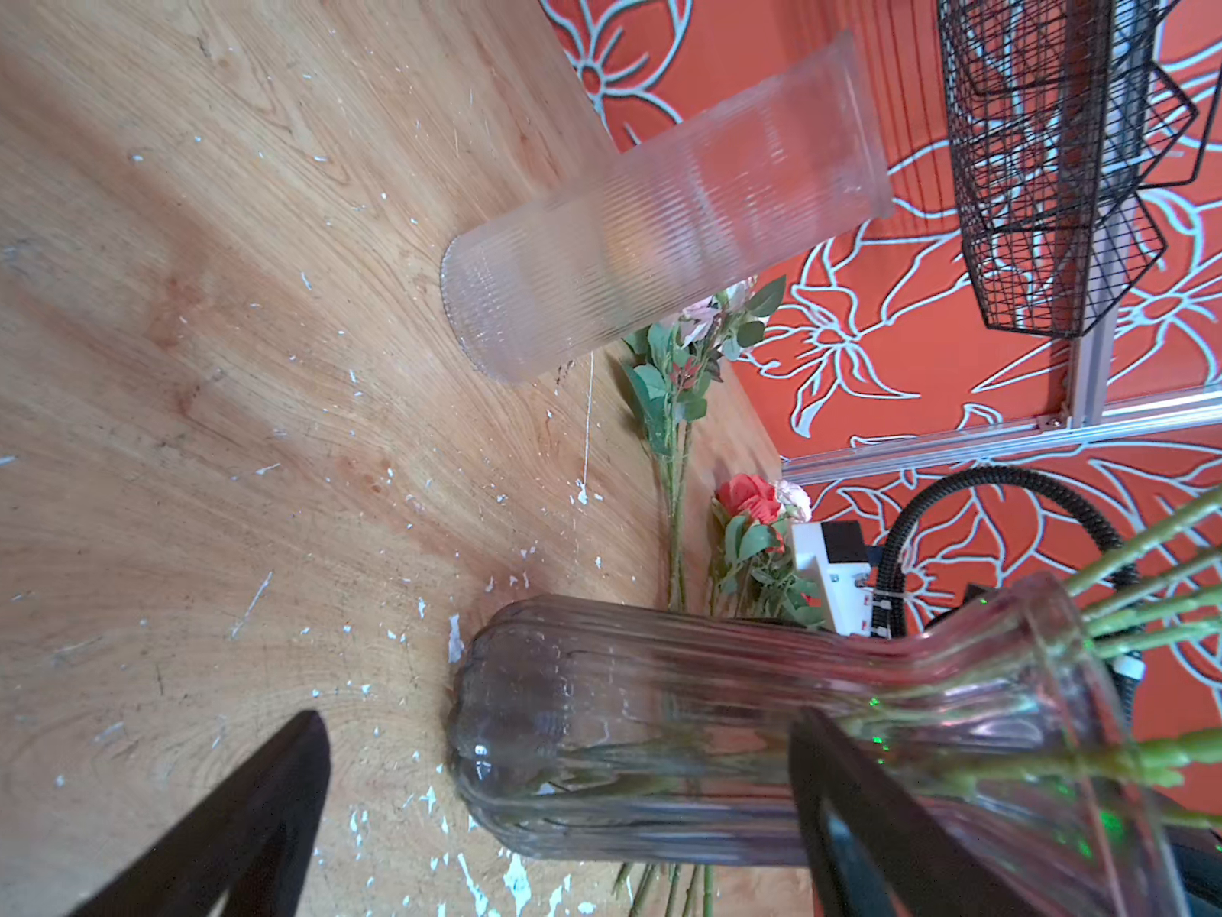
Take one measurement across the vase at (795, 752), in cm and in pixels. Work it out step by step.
Real size ≈ 20.7 cm
Edge pixels: (451, 761), (1119, 744)
Size in the image = √((1119 - 451)² + (761 - 744)²) = 668 px
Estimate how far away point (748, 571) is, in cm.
56.7
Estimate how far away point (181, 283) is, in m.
0.17
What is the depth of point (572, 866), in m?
0.28
